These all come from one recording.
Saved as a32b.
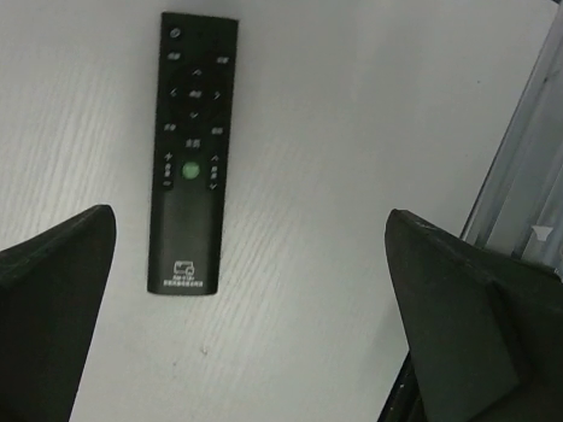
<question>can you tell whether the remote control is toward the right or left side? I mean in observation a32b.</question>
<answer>left</answer>
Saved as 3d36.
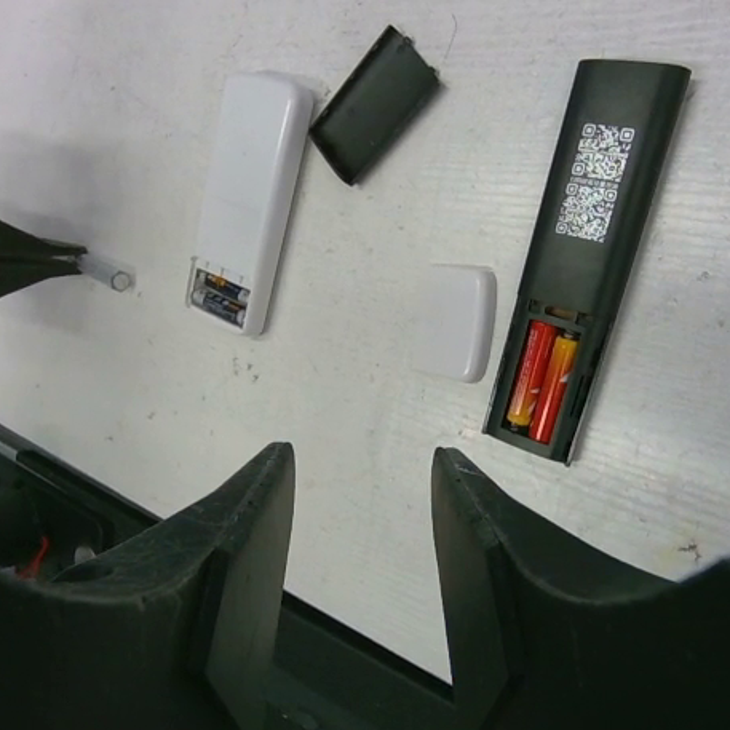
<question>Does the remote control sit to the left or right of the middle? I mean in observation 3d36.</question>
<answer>right</answer>
